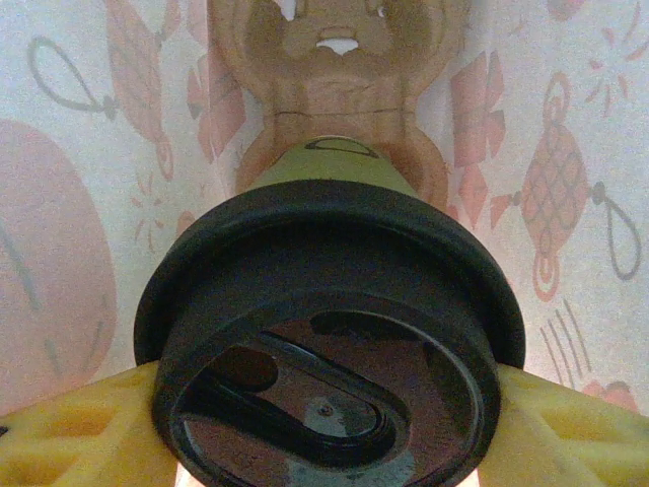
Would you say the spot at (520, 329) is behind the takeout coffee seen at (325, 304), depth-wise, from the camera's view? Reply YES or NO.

YES

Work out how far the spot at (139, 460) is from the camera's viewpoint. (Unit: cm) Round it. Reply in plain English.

Measured from the camera, the spot at (139, 460) is 7 centimetres away.

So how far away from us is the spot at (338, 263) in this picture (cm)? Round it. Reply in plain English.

In camera coordinates, the spot at (338, 263) has a depth of 7 centimetres.

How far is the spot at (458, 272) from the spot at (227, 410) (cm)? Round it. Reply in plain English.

The segment joining the spot at (458, 272) and the spot at (227, 410) has a length of 5 centimetres.

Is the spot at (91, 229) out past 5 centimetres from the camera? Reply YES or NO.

YES

